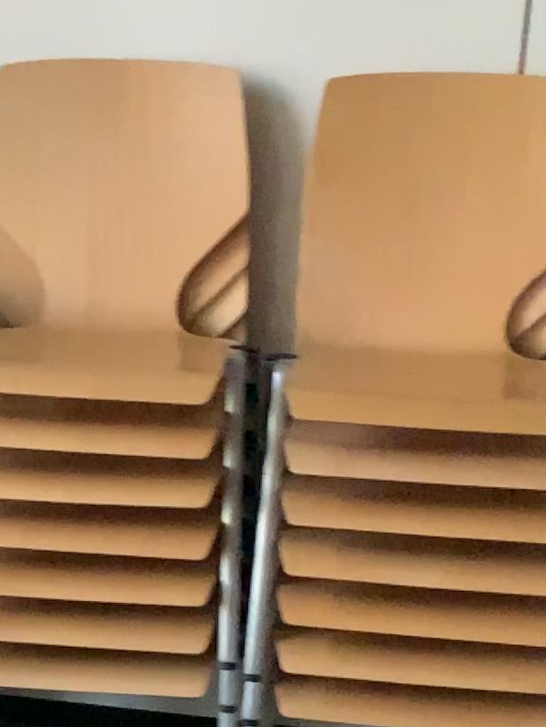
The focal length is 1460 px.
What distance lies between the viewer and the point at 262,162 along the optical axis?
2.51 metres

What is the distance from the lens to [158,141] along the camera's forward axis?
7.90 feet

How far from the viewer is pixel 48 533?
212cm

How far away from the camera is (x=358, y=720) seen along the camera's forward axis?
2121mm

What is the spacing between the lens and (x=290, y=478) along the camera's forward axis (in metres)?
2.15

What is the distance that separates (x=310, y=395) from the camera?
217 centimetres

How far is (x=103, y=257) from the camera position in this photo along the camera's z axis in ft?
7.96

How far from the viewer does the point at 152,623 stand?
2185mm
